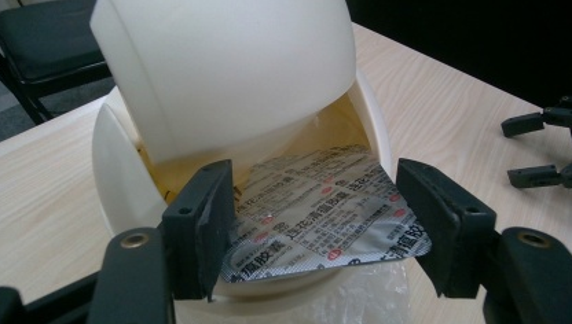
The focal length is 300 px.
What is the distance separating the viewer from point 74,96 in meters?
1.213

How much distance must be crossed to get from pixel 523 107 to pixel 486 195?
19.9 cm

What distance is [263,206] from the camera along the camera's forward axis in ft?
0.326

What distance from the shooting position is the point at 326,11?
10.1 centimetres

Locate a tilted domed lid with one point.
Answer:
(222,73)

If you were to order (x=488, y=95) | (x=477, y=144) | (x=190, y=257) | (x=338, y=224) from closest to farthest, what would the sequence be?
(x=190, y=257) → (x=338, y=224) → (x=477, y=144) → (x=488, y=95)

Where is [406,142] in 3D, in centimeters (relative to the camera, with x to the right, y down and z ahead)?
(14.5, -2.4, 35.8)

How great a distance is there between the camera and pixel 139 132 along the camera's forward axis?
0.284ft

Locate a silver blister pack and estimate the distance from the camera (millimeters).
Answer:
(325,217), 91 millimeters

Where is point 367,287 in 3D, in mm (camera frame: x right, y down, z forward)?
(67, 102, 242)

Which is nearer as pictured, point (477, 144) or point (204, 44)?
point (204, 44)

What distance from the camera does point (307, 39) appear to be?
0.317 ft

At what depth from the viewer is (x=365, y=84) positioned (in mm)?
140

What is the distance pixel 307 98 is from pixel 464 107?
0.395 meters

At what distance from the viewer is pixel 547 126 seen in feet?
1.312

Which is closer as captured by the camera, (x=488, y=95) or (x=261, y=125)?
(x=261, y=125)

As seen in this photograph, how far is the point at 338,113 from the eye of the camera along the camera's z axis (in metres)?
0.182

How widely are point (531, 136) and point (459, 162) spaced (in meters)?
0.128

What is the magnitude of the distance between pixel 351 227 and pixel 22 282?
0.885ft
